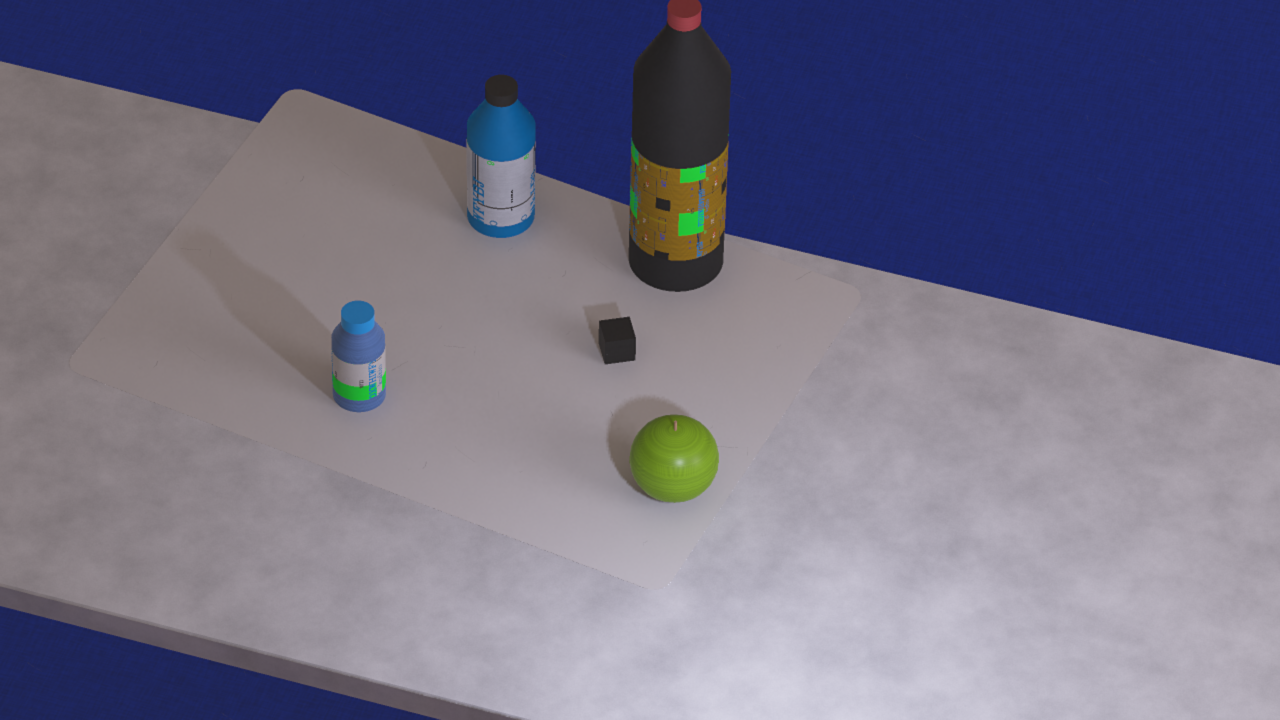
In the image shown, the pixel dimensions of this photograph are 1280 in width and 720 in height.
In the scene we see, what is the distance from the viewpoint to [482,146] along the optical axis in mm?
5306

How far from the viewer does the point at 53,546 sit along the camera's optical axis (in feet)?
16.719

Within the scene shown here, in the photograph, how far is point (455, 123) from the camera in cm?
679.2

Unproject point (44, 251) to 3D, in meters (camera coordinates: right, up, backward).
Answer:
(-0.549, 0.100, -5.357)

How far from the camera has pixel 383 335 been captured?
17.007ft

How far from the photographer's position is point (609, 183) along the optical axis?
672.5cm

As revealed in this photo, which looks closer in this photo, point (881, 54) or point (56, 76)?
point (56, 76)

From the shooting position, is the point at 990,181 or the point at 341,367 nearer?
the point at 341,367

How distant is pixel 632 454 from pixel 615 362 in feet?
0.549

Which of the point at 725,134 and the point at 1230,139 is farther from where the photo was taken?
the point at 1230,139

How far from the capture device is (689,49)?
5156 mm

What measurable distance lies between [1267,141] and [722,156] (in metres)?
1.688

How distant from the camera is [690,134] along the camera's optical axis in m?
5.197

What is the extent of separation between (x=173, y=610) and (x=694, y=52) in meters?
0.678

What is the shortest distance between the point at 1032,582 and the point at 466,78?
75.43 inches

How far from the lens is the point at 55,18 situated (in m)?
6.907

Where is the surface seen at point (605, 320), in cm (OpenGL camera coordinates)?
(-3.1, 3.6, -526.7)
